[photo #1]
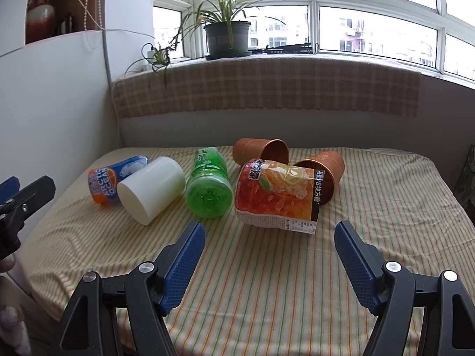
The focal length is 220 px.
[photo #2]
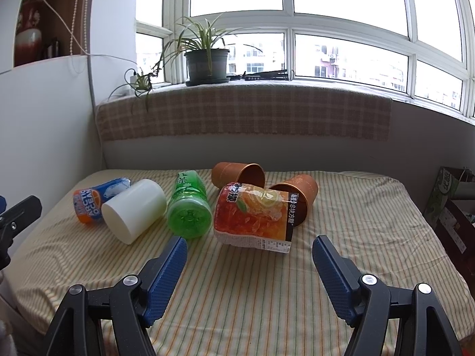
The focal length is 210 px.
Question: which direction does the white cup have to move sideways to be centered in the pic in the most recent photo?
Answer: right

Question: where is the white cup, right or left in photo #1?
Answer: left

